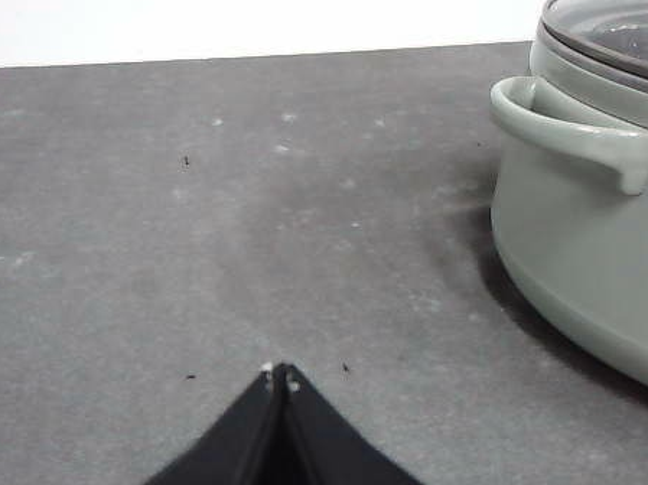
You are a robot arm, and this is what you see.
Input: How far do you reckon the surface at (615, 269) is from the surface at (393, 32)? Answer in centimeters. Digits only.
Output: 56.1
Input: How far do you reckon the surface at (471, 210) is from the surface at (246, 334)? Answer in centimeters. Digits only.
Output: 19.2
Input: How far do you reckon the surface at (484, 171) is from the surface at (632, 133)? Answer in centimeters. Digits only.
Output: 25.2
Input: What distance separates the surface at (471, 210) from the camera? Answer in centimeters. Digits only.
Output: 44.3
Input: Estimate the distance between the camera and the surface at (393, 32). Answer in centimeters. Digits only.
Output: 76.9
